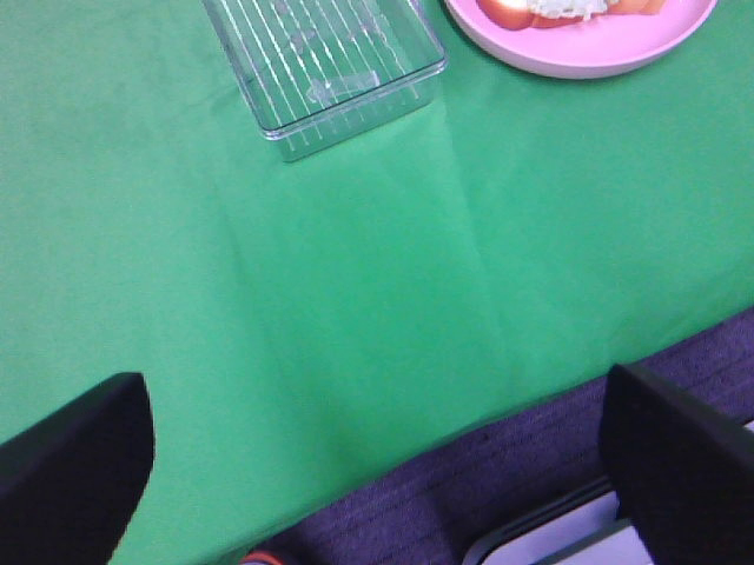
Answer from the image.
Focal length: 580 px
[request] Move the jaws to point at the plate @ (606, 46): how far each way, in cm?
[reply] right by 17.6 centimetres, then up by 6.4 centimetres
[request] How far forward must the end effector still travel before its fingertips draw even with the plate, in cm?
[reply] 35.8 centimetres
